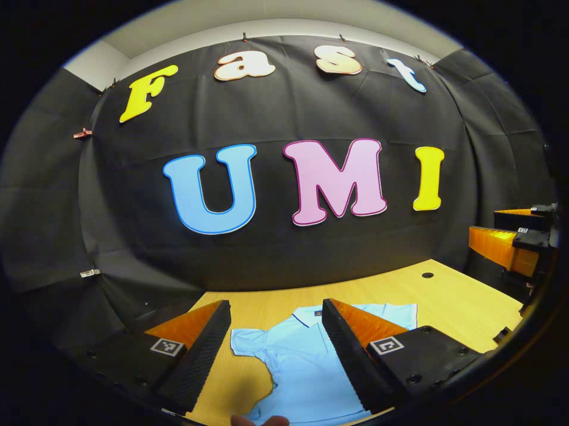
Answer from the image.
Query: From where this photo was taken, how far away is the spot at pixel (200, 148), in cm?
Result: 59 centimeters.
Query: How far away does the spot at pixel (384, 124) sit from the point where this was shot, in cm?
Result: 60 centimeters.
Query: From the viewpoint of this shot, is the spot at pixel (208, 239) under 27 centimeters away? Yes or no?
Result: No.
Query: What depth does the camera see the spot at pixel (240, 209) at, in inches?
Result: 25 inches.
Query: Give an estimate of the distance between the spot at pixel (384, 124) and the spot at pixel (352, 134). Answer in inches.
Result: 6 inches.
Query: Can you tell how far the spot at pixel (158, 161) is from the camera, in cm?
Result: 58 centimeters.
